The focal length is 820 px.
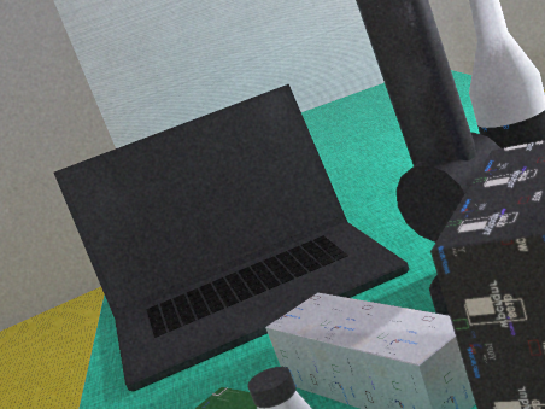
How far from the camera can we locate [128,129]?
2148mm

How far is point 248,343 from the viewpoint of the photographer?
0.93m

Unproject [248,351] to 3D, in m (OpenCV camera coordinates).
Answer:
(-0.026, 0.163, 0.907)

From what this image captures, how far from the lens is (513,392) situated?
16.97 inches

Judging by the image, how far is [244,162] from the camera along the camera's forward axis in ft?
3.86

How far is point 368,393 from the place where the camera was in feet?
2.27

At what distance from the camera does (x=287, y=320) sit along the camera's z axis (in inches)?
30.78

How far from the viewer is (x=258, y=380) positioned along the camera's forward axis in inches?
21.65

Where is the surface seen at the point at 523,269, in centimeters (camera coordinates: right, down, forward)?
(12.5, 3.2, 40.1)

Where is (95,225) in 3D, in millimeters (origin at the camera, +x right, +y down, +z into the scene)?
(-242, 29, 1145)

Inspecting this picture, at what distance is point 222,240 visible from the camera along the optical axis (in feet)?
3.80

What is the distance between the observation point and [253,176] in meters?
1.18
